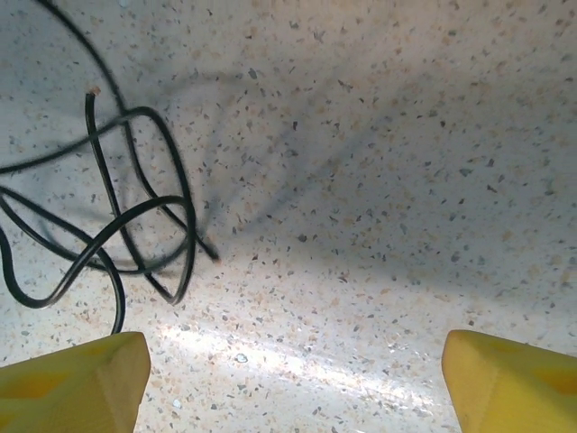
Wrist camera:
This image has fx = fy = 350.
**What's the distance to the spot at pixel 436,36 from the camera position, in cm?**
13.8 centimetres.

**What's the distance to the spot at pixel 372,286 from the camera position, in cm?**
14.8 centimetres.

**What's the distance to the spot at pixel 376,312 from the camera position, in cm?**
14.8 centimetres.

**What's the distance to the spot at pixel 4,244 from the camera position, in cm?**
17.9 centimetres.

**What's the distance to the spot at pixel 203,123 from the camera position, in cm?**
15.8 centimetres.

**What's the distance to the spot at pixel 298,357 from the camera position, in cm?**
15.6 centimetres.

